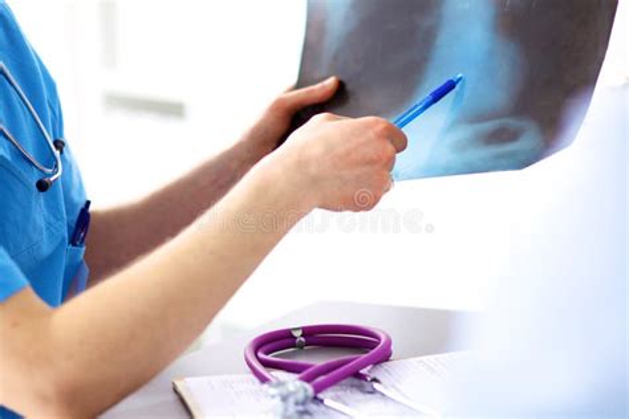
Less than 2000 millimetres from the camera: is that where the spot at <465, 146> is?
yes

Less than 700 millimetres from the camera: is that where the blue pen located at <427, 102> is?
no

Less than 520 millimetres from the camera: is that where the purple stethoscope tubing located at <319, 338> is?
no

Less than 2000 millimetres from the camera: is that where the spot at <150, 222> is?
yes

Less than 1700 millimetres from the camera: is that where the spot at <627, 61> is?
yes

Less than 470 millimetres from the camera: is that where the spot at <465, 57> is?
no

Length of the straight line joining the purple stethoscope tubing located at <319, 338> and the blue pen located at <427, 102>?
227 millimetres

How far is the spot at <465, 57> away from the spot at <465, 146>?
77 millimetres

